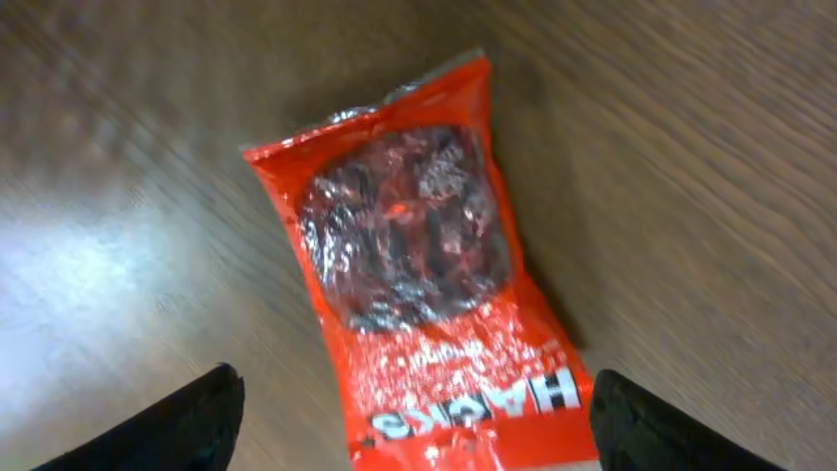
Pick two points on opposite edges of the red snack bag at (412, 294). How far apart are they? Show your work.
Real size ≈ 8.9 cm
Endpoints: (322, 324), (523, 259)
Size in the image = sqrt((523 - 322)^2 + (324 - 259)^2) = 211 px
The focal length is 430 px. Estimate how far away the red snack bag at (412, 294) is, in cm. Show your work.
Depth = focal length * real size / size in the image = 430 * 8.9 / 211 = 18.1 cm
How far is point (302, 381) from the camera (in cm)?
21.6
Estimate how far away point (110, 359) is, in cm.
24.4
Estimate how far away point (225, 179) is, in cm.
22.3
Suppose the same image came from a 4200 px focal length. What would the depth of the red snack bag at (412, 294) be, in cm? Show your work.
Depth = focal length * real size / size in the image = 4200 * 8.9 / 211 = 177.2 cm
